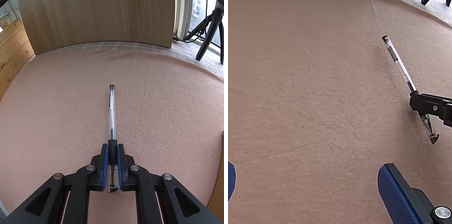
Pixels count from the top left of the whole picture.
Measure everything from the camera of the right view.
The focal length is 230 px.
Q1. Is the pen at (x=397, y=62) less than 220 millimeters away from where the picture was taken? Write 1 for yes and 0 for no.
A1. 0

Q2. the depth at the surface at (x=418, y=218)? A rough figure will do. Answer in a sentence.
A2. Seen from the camera, the surface at (x=418, y=218) lies at a depth of 75 millimeters.

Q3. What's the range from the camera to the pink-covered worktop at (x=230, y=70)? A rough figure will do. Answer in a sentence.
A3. The depth of the pink-covered worktop at (x=230, y=70) is 193 millimeters.

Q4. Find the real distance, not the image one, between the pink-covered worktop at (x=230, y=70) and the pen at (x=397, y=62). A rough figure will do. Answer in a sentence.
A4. The pink-covered worktop at (x=230, y=70) and the pen at (x=397, y=62) are 200 millimeters apart.

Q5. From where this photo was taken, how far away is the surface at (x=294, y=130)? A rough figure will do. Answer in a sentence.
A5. The photo places the surface at (x=294, y=130) at a depth of 196 millimeters.

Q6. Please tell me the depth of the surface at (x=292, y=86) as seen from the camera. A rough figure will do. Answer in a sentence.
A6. The scene depth at the surface at (x=292, y=86) is 214 millimeters.

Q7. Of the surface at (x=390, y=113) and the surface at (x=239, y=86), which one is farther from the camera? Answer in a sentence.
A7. Looking at the surface at (x=239, y=86) and the surface at (x=390, y=113), the one further back is the surface at (x=390, y=113).

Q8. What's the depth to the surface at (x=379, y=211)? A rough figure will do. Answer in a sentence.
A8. The distance from the camera to the surface at (x=379, y=211) is 197 millimeters.

